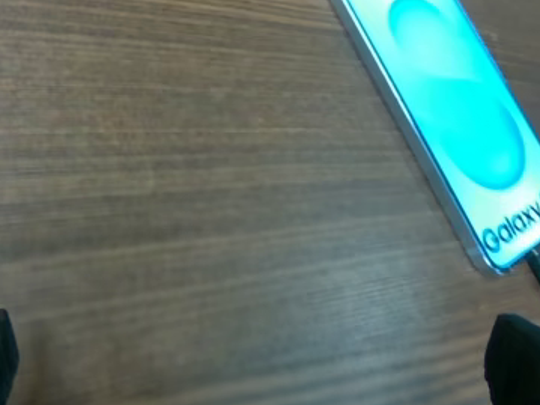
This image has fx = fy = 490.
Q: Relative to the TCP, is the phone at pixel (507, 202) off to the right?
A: yes
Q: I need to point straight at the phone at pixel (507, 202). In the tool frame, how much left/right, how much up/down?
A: 0.100 meters right; 0.027 meters down
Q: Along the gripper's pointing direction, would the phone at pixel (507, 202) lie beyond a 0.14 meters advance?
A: no
